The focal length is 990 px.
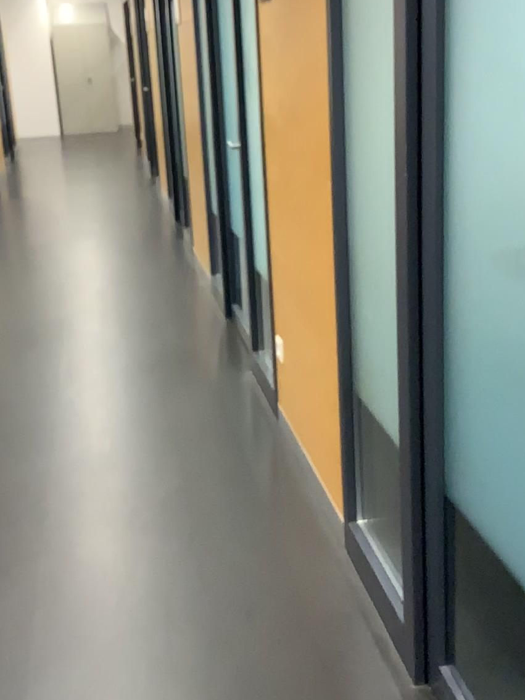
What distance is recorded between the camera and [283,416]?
3.52m

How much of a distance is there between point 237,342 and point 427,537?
7.78 feet

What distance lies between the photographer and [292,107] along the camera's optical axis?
2763mm

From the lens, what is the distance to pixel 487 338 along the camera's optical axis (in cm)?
179

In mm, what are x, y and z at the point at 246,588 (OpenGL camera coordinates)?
(-44, -647, -2716)

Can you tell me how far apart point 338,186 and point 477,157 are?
1.06 meters

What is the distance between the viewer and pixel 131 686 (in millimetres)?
2329

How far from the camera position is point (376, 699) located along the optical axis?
225 centimetres

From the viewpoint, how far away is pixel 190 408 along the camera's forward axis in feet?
13.2

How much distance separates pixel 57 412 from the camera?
4.02m

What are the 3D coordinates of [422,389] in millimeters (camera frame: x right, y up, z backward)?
(346, -85, -2159)

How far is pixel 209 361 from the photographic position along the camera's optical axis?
15.0 feet

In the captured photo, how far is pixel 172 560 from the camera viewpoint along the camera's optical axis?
288cm

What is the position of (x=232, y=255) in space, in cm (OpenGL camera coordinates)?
(-14, 43, -446)

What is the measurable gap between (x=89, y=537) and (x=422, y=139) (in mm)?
1692
